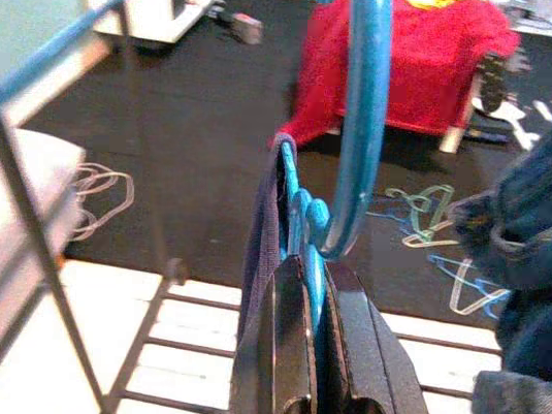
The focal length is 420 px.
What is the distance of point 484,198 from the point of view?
1.238 feet

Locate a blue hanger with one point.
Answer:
(362, 104)

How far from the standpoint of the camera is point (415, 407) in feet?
0.218

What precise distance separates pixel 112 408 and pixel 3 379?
0.314 meters

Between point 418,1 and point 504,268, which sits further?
point 418,1

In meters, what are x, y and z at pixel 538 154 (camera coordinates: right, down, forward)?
(0.206, -0.041, 0.324)

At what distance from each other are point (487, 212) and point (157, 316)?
692mm

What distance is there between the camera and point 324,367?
0.076m

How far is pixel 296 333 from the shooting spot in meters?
0.073

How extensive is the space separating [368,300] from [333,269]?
0.035ft

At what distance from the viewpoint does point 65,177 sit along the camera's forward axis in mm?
830

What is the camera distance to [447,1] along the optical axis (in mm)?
1362

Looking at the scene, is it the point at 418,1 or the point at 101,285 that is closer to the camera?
the point at 101,285

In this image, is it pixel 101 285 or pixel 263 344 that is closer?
pixel 263 344

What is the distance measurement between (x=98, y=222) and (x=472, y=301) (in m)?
1.055

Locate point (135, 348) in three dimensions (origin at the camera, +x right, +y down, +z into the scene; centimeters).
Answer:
(-26.9, 27.2, 78.9)

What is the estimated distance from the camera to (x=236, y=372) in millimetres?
73

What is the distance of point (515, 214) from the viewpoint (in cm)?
32.5
